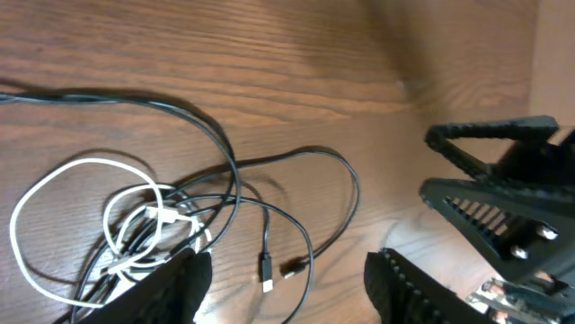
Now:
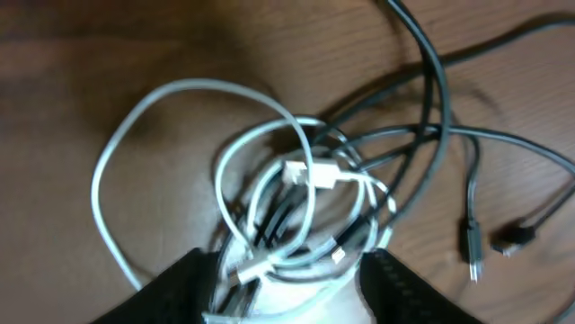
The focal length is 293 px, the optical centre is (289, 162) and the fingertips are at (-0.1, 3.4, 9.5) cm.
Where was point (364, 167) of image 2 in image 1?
[194, 214]
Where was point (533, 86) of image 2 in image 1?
[305, 181]
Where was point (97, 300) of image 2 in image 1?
out of view
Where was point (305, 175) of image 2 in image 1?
[156, 214]
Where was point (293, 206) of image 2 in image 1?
[150, 233]
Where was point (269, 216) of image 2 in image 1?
[133, 237]
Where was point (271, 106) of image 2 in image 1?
[141, 177]
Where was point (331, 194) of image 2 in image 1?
[176, 229]
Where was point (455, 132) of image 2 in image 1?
[244, 201]
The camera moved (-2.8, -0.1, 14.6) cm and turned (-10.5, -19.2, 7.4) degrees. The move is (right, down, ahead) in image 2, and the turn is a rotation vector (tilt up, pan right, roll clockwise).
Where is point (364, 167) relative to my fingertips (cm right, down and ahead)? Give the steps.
Match in image 1: (194, 214)
Lens distortion: small
With the camera's turn undone = (194, 214) rotated by (10.5, 19.2, -7.4) degrees = (300, 163)
Parallax in x = 300 - 364 = -64 px
Pixels from centre = 300 - 289 = 11 px
Depth = (focal length * move right - pixels from centre * move ahead) / parallax = (293 * (-2.8) - 11 * 14.6) / (-64) = (-820.4 - 160.6) / (-64) = -981 / (-64) = 15.3 cm
Right of the camera = (x - centre x) * depth / focal length = (364 - 289) * 15.3 / 293 = 3.9 cm
Down from the camera = (y - centre y) * depth / focal length = (167 - 162) * 15.3 / 293 = 0.3 cm
From the fingertips = (right, down, depth) - fingertips = (3.9, 0.3, 15.3) - (-0.1, 3.4, 9.5) = (4.0, -3.1, 5.8) cm
If I closed now, would that point be between the fingertips? no
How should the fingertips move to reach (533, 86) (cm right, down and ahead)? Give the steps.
Match in image 1: (305, 181)
Lens distortion: small
With the camera's turn undone = (305, 181) rotated by (10.5, 19.2, -7.4) degrees = (409, 117)
Parallax in x = 409 - 533 = -124 px
Pixels from centre = 409 - 289 = 120 px
Depth = (focal length * move right - pixels from centre * move ahead) / parallax = (293 * (-2.8) - 120 * 14.6) / (-124) = (-820.4 - 1752) / (-124) = -2572.4 / (-124) = 20.7 cm
Right of the camera ≈ 17.5 cm
Down from the camera ≈ -5.4 cm
From the fingertips = (right, down, depth) - fingertips = (17.5, -5.4, 20.7) - (-0.1, 3.4, 9.5) = (17.6, -8.8, 11.2) cm
If I closed now, would that point be between the fingertips? no
